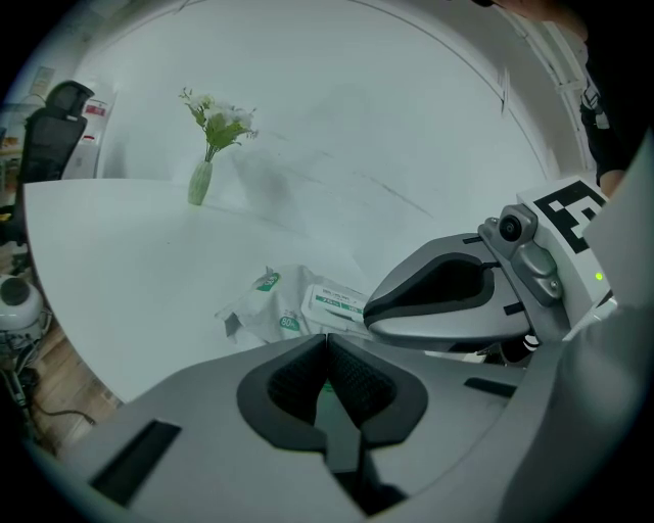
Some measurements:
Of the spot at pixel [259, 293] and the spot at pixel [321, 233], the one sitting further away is the spot at pixel [321, 233].
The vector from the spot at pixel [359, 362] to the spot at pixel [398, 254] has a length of 71.1 cm.
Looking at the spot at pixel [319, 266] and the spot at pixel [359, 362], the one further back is the spot at pixel [319, 266].
